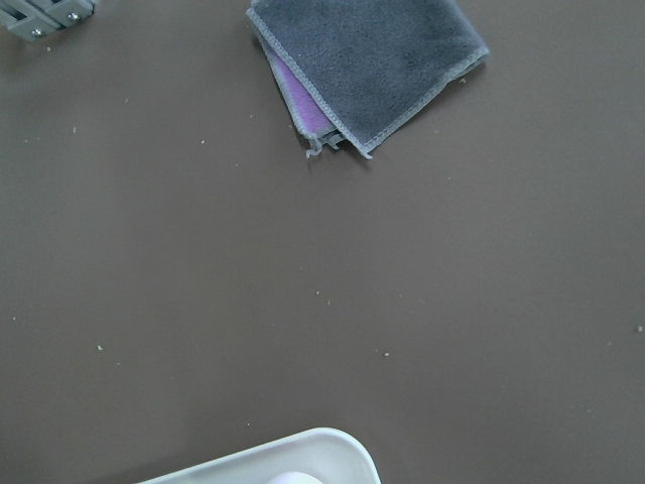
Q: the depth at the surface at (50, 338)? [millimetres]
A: roughly 359 mm
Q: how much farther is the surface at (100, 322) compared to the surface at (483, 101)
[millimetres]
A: roughly 47 mm
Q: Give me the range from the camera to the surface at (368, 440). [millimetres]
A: roughly 307 mm
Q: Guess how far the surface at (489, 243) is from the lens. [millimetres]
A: roughly 298 mm
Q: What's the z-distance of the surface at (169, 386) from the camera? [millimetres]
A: roughly 337 mm
